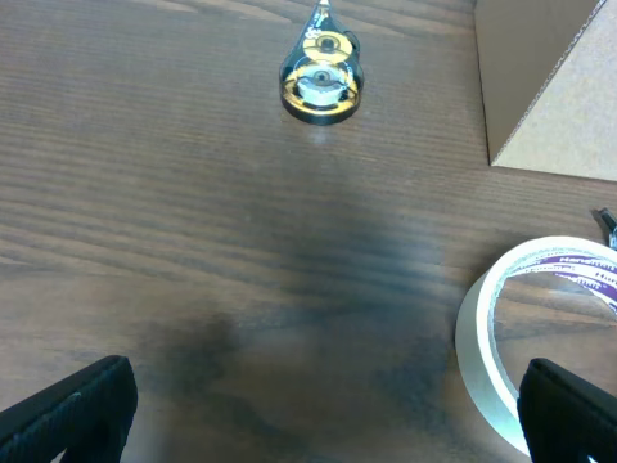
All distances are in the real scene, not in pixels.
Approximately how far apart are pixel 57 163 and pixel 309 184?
127mm

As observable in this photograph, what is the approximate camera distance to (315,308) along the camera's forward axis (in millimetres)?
183

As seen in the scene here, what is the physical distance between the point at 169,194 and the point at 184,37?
0.113m

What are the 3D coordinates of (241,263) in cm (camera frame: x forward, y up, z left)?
(19.2, -1.4, 3.0)

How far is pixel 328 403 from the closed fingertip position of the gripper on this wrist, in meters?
0.078

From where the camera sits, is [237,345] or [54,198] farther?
[54,198]

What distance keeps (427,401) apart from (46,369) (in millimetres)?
152

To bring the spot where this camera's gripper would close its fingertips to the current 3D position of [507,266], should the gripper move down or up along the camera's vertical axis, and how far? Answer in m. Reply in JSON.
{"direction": "up", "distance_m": 0.020}

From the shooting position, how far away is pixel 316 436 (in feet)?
0.524

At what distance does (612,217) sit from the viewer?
205 mm

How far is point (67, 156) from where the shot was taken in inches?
8.47

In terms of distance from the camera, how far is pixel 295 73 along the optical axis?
0.226 meters

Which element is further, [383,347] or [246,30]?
[246,30]

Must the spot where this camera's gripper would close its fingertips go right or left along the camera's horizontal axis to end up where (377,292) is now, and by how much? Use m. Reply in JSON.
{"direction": "right", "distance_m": 0.028}

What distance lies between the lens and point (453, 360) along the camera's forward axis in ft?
0.570

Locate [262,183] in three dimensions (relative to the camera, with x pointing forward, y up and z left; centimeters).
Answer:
(21.1, 2.4, 2.3)

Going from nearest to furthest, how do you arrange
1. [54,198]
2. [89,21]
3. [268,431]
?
[268,431] → [54,198] → [89,21]

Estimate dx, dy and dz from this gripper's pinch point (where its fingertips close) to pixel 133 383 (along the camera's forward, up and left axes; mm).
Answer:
(4, -2, 44)

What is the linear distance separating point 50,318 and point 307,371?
110 millimetres

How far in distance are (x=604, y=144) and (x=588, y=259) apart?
0.061 metres

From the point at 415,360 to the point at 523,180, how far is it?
0.116 m

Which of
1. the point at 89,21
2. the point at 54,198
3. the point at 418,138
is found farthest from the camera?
the point at 89,21

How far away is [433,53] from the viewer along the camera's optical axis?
10.24 inches

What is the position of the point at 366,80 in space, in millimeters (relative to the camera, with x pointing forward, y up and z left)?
(247, 90, -35)

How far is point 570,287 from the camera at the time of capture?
7.45 inches

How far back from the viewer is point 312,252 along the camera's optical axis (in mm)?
195

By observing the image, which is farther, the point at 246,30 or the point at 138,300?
the point at 246,30
